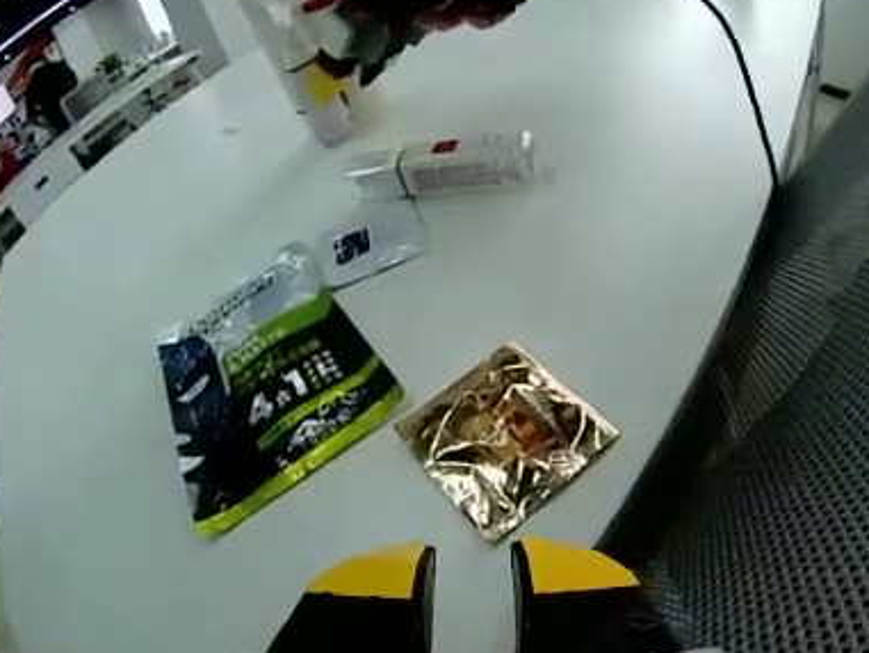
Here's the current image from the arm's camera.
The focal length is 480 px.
- As the camera sees it, on which side, left or right, is the gold packet @ (505, 437) free to be touched without a sideways swipe also catching the green packet @ (277, 384)?
= right
- Cropping away the half of the image without the green packet @ (277, 384), which half would be kept, left or right?
= left
